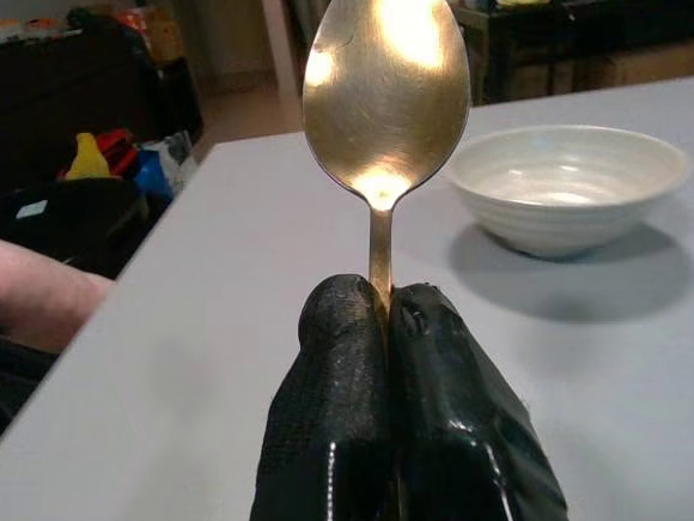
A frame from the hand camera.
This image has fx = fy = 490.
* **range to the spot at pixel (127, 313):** 368 millimetres
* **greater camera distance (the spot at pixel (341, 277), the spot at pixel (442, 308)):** the spot at pixel (341, 277)
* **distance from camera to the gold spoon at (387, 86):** 117 millimetres
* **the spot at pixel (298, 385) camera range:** 67 millimetres
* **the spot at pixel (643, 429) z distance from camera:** 223 millimetres
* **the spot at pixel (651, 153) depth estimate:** 338 millimetres
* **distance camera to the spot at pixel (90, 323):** 363 millimetres
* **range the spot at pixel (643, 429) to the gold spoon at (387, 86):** 204 millimetres
